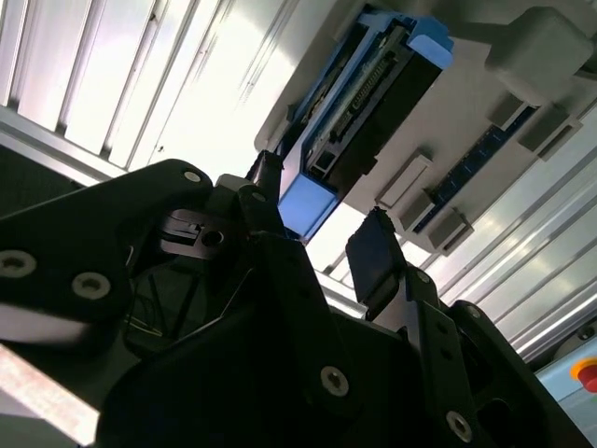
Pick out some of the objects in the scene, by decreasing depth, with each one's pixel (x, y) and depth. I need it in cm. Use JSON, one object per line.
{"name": "red emergency stop button", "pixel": [585, 371], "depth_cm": 38.6}
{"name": "blue plastic holder", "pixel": [306, 203], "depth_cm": 16.7}

